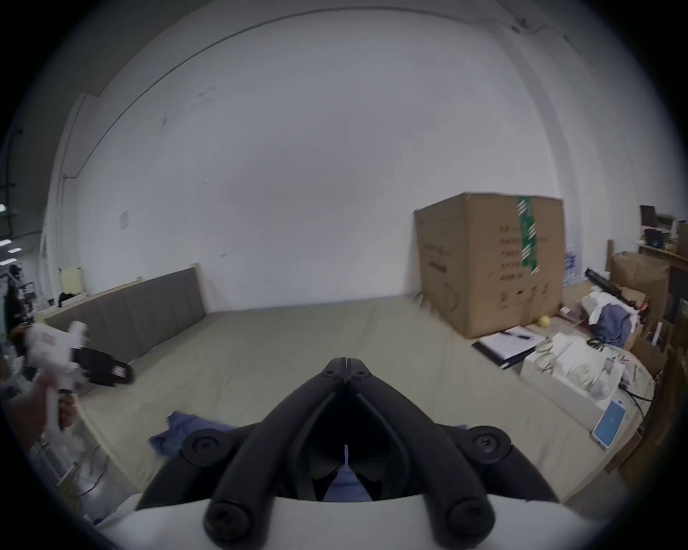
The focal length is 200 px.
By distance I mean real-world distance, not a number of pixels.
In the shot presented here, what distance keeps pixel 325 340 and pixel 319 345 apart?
4.3 cm

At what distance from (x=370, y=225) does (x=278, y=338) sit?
77.7 cm

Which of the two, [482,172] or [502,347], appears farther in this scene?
[482,172]

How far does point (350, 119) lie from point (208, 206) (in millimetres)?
1092

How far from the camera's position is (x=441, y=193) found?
107.2cm

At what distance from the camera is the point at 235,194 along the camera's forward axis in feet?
3.712

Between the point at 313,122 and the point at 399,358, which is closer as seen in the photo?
the point at 399,358

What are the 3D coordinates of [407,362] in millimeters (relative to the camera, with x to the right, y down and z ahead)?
(189, 257, 546)

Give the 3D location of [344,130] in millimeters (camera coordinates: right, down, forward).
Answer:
(7, -875, 1026)

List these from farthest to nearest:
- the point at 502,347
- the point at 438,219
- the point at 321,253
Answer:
the point at 321,253, the point at 438,219, the point at 502,347

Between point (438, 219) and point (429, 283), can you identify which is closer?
point (438, 219)

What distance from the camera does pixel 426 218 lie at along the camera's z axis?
923 mm

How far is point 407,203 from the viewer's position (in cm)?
110.0

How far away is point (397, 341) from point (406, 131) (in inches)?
46.10

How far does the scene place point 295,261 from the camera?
47.31 inches

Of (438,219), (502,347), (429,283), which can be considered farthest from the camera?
(429,283)

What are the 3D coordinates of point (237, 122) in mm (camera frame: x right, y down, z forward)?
(-739, -1063, 1021)

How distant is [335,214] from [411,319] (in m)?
0.703

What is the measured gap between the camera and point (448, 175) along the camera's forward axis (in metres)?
1.043

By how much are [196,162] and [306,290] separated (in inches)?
49.87

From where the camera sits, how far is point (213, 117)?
1006mm

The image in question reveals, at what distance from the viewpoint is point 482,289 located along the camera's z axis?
0.559m

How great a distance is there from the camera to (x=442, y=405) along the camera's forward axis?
361 millimetres
